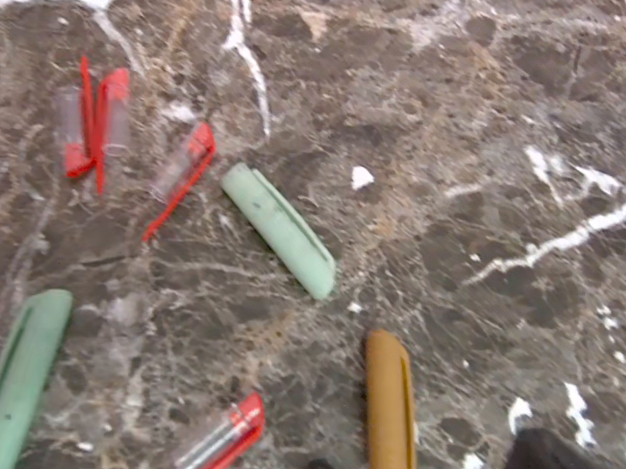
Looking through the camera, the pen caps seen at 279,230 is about 9.4 inches away.
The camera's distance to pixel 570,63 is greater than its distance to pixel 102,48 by 2.4 inches.
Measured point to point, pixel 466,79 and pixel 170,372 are 7.2 inches apart.
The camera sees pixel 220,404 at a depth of 9.0 inches.
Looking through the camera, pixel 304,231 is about 9.5 inches away.
